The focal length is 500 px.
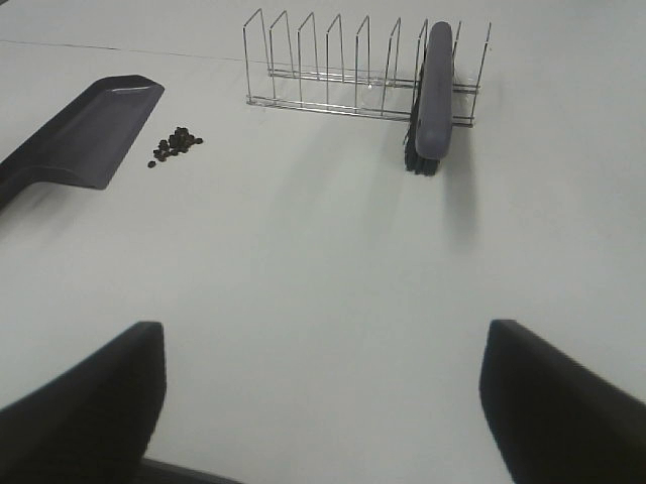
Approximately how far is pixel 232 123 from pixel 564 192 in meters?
0.396

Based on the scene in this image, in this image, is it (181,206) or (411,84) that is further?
(411,84)

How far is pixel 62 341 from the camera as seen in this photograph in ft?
1.374

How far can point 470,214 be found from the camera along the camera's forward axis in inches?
20.30

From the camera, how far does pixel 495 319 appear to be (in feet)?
1.392

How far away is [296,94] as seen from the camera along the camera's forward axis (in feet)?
2.267

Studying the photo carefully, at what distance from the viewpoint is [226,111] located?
664mm

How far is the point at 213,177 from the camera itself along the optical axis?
0.565m

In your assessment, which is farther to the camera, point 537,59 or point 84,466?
point 537,59

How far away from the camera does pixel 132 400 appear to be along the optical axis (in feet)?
0.329

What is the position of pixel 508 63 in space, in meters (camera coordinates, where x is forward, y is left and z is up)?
(0.735, -0.267, 0.234)

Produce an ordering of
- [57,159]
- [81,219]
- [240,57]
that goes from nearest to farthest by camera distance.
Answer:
[81,219], [57,159], [240,57]

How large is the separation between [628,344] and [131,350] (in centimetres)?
41.9

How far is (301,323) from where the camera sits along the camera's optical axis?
42.6 centimetres

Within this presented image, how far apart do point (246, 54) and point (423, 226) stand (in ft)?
1.236

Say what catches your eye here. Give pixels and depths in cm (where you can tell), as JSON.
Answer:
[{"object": "wire rack", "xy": [323, 71]}, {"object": "beans", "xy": [179, 144], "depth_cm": 60.8}]

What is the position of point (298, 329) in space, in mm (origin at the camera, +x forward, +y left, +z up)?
(422, 21, -88)

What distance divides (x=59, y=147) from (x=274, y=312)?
1.187ft
